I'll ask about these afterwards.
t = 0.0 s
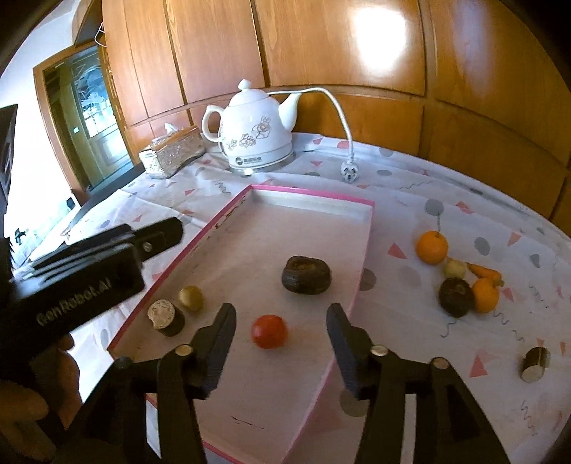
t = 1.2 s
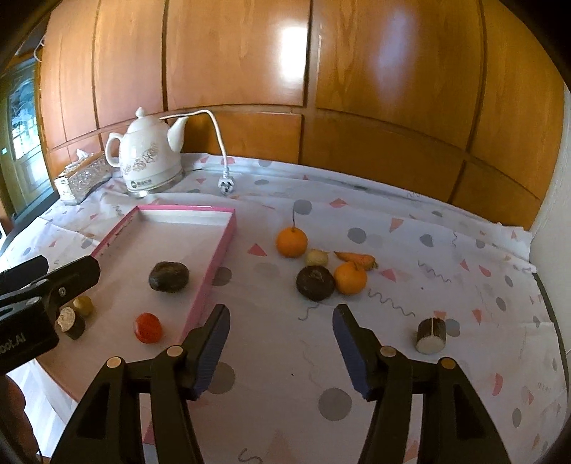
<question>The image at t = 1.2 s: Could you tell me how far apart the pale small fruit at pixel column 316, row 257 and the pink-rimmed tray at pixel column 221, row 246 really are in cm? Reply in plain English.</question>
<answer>roughly 11.5cm</answer>
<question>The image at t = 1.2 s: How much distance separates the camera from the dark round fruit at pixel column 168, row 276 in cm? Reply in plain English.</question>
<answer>20.6cm from the camera.</answer>
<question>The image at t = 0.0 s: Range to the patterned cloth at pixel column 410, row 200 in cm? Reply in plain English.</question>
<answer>The depth is 28.2cm.</answer>
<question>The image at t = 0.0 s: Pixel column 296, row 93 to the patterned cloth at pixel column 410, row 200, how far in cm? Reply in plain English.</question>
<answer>I'd say 28.2cm.</answer>
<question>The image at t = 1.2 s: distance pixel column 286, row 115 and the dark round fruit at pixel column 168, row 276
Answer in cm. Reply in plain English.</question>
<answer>Somewhere around 39.6cm.</answer>
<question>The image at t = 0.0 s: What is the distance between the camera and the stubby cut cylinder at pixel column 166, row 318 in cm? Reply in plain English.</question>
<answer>Roughly 17.8cm from the viewpoint.</answer>
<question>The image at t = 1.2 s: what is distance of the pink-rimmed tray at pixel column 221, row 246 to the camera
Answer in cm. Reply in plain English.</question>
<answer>About 25.5cm from the camera.</answer>
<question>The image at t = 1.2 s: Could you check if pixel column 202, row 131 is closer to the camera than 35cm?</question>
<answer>No</answer>
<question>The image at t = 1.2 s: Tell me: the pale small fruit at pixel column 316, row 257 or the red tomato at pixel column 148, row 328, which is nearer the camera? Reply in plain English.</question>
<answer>The red tomato, it seems.</answer>
